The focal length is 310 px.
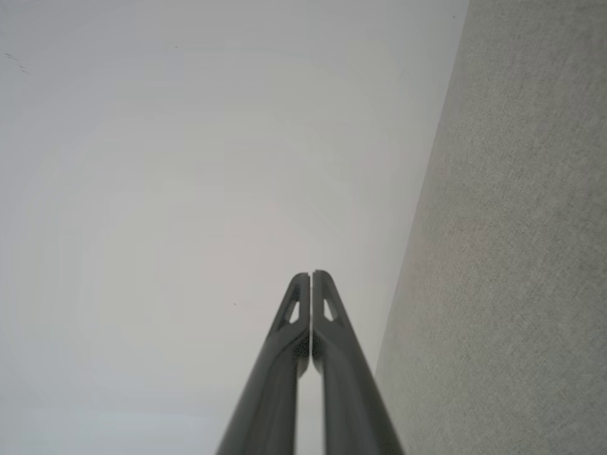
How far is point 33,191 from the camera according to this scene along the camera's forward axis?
0.508 meters

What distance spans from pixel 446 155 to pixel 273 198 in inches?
11.40

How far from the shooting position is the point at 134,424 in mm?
756

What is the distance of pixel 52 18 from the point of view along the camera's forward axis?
0.412 meters

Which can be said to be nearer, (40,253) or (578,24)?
(578,24)

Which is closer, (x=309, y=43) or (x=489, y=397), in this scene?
(x=489, y=397)

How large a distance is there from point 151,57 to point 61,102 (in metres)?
0.155

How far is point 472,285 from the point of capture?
25.7cm

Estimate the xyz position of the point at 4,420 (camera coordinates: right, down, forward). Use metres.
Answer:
(-0.750, 0.485, 0.746)

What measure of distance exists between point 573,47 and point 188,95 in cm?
44.8

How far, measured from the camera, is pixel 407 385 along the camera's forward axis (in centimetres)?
42.5

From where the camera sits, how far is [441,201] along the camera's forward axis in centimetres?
33.1

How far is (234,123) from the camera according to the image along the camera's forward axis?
0.477m

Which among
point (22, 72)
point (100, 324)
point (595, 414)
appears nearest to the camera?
point (595, 414)

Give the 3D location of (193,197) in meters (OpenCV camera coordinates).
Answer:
(-0.186, -0.051, 0.528)

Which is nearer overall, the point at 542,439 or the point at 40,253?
the point at 542,439

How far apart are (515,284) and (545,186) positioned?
0.216 feet

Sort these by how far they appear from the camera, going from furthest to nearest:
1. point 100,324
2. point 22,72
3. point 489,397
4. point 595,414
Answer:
point 100,324, point 22,72, point 489,397, point 595,414

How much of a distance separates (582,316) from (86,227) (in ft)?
2.114

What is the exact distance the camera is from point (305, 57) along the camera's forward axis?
443 mm

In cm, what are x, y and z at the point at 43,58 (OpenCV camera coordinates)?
(-36.9, -24.1, 42.9)

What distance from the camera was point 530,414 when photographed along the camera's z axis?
187mm

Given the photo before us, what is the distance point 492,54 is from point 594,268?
0.184m
